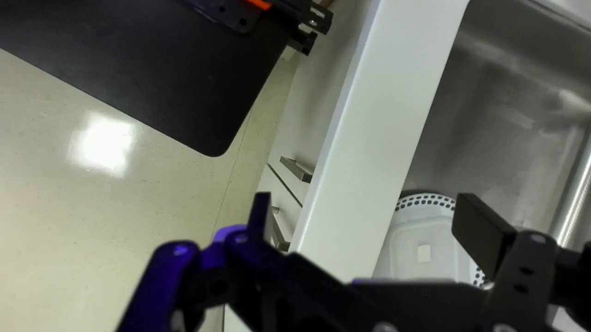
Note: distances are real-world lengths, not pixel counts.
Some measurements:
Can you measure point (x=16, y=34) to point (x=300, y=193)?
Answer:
approx. 0.407 meters
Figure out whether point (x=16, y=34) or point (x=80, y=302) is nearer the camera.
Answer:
point (x=16, y=34)
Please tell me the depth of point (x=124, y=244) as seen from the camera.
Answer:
approx. 1.248 meters
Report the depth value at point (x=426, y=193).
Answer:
approx. 0.600 meters
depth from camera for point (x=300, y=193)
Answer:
approx. 0.550 meters
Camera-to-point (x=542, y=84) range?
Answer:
approx. 0.591 meters
